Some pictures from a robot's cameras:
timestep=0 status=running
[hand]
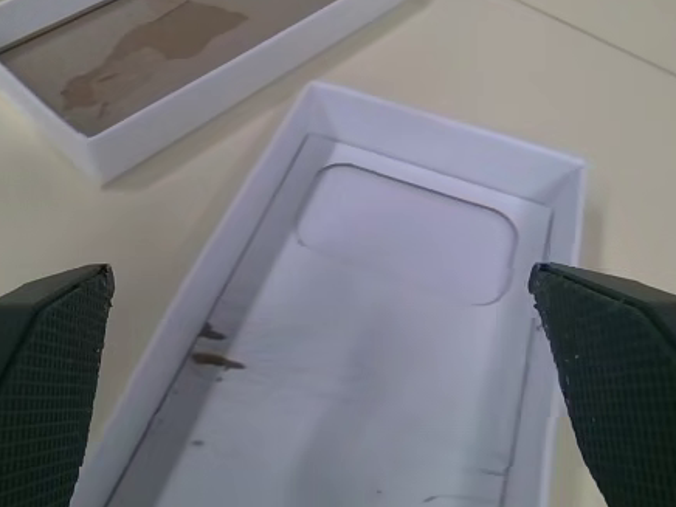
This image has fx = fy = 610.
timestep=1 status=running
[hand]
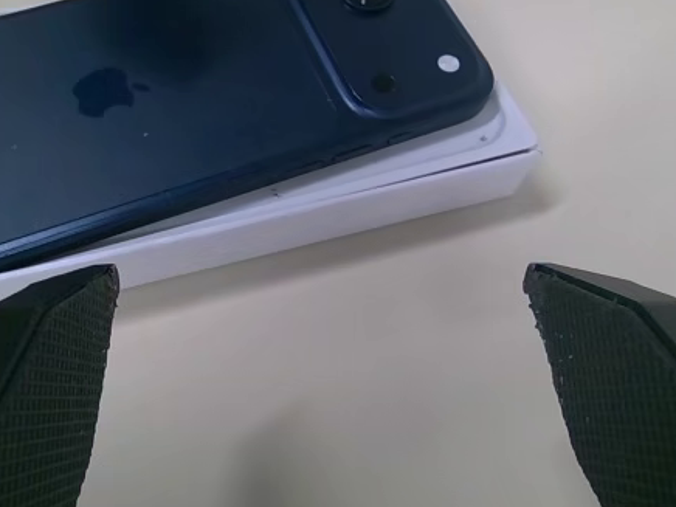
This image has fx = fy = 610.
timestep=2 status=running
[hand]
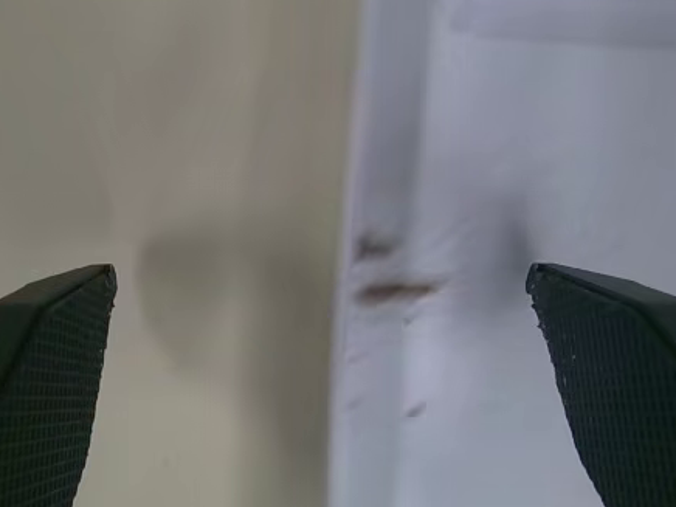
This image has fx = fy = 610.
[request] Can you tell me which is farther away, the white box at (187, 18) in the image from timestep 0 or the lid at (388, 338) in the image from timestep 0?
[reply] The white box
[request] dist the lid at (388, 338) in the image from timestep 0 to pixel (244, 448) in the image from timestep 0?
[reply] 0.053m
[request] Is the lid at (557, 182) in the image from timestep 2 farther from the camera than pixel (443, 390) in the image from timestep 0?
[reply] Nope
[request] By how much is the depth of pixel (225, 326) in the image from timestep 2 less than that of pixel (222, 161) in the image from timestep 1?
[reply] 0.051m
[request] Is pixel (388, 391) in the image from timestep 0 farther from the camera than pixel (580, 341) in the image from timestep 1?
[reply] Yep
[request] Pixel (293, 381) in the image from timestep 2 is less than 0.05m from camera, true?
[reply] Nope
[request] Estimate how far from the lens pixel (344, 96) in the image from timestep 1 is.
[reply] 0.175m
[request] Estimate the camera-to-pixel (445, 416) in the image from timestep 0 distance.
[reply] 0.170m
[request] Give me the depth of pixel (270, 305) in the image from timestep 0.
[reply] 0.184m
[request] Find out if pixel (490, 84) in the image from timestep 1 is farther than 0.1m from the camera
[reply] Yep
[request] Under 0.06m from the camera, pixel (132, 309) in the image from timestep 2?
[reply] Nope
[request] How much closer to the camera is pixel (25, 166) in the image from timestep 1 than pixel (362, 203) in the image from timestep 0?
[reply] 0.060m
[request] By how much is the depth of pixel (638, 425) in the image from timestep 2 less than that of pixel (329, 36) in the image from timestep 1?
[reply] 0.107m
